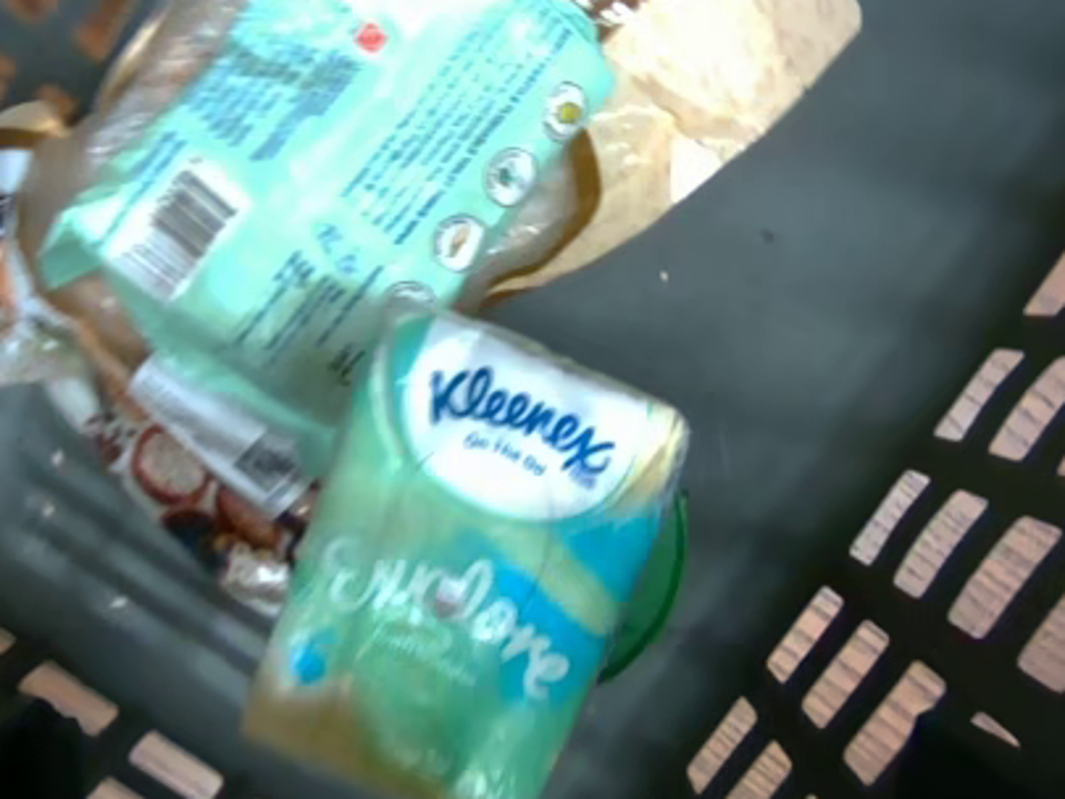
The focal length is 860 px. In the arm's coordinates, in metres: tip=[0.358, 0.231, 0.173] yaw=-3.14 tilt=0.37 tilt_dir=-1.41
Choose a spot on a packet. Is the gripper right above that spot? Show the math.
Packet: pixel (498, 487)
Where the gripper would land: (489, 645)
Error right in the picture ≈ 0.001 m
Error up in the picture ≈ 0.025 m
Picture right, in the arm's axes = (cos(yaw), sin(yaw)) = (cos(-3.14), sin(-3.14)) = (-1.000, -0.002)
Picture up, in the arm's axes = (-sin(yaw), cos(yaw)) = (0.002, -1.000)
Move = error right · picture right + error up · picture up = 0.001 · (-1.000, -0.002) + 0.025 · (0.002, -1.000) = (-0.001, -0.025) m
New position = tip + move = (0.358, 0.231) + (-0.001, -0.025) = (0.357, 0.206) m
Distance to move = √((-0.001)² + (-0.025)²) = 0.025 m
Lined up (within 0.02 m)? 0.025 ≥ 0.02, so no
